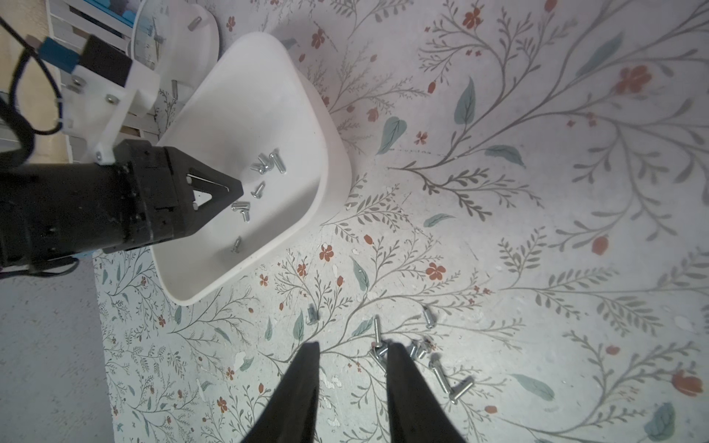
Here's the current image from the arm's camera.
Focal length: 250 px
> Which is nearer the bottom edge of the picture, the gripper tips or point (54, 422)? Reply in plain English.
Point (54, 422) is closer to the bottom edge than the gripper tips.
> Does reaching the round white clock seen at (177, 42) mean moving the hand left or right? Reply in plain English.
It's left for the round white clock seen at (177, 42).
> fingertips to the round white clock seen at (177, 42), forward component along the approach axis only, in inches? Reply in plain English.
The round white clock seen at (177, 42): 10.5 in.
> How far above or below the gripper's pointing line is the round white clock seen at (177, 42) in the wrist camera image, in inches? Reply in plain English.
About 5.0 in up.
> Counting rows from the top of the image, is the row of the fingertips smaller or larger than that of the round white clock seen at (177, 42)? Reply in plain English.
The row number is larger for the fingertips.
